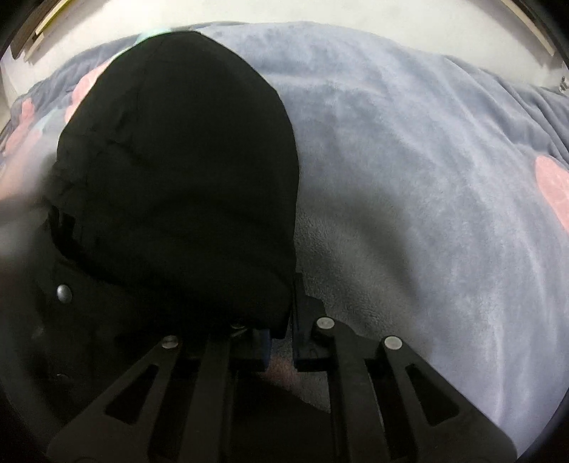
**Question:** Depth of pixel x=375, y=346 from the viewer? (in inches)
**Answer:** Looks like 2.8 inches.

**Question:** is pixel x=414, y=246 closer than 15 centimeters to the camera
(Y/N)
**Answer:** Y

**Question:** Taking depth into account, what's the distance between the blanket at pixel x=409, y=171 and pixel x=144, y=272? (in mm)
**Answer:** It comes to 160 millimeters.

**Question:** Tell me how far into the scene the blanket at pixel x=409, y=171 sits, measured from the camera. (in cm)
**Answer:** That's 12.4 centimeters.

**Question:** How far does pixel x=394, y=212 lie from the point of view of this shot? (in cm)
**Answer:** I'd say 12.0 centimeters.

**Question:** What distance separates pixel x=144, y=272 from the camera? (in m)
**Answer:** Around 0.077 meters.

